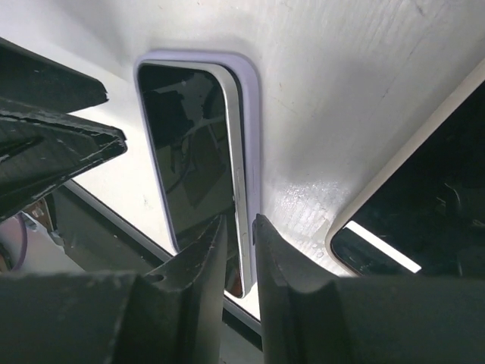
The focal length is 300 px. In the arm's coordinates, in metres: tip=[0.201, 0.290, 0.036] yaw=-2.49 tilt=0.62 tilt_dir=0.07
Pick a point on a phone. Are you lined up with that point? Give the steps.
Phone: pixel (199, 96)
Going straight down, the gripper lands at: (265, 195)
Gap right in the image: about -0.028 m
Gap up in the image: about 0.055 m
Image right, in the arm's axes = (cos(yaw), sin(yaw)) = (cos(-2.49), sin(-2.49)) = (-0.795, -0.606)
Image up, in the arm's axes = (-sin(yaw), cos(yaw)) = (0.606, -0.795)
Move = gap right * image right + gap up * image up = -0.028 * (-0.795, -0.606) + 0.055 * (0.606, -0.795) = (0.056, -0.027) m
New position = tip + move = (0.201, 0.290) + (0.056, -0.027) = (0.257, 0.263) m
Distance to move = sqrt(0.056^2 + (-0.027)^2) = 0.062 m
Lined up (within 0.02 m)? 0.062 >= 0.02, so no
